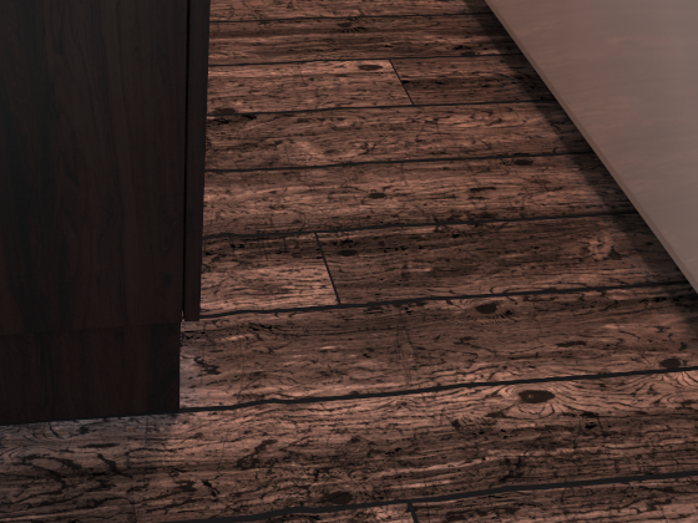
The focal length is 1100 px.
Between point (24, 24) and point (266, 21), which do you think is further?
point (266, 21)

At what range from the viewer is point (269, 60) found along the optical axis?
2.47 m

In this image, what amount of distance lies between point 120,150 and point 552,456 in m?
0.80

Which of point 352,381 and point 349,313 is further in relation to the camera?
point 349,313

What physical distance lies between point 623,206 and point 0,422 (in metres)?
1.23

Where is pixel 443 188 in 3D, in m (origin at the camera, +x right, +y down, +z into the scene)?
(0.18, -0.14, 2.14)

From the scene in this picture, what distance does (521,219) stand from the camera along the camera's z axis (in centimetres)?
208

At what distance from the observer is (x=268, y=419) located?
163cm

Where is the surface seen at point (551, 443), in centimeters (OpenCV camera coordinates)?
(30, 27, 166)

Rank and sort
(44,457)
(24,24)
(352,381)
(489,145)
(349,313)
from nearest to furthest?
(24,24) < (44,457) < (352,381) < (349,313) < (489,145)

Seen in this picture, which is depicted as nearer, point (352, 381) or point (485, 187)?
point (352, 381)

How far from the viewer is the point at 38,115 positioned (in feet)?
3.85

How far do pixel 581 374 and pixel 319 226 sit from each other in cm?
53

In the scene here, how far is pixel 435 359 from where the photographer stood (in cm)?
177

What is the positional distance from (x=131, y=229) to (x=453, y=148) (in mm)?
1057

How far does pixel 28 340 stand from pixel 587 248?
1046 mm

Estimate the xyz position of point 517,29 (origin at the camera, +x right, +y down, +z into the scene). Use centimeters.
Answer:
(36, -50, 244)

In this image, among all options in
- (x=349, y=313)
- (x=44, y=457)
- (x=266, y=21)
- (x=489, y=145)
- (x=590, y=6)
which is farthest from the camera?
(x=266, y=21)

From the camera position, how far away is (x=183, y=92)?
3.93ft

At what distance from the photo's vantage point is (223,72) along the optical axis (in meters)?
2.40

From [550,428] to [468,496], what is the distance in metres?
0.19

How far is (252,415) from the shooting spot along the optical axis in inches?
64.2

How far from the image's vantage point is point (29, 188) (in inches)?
48.9
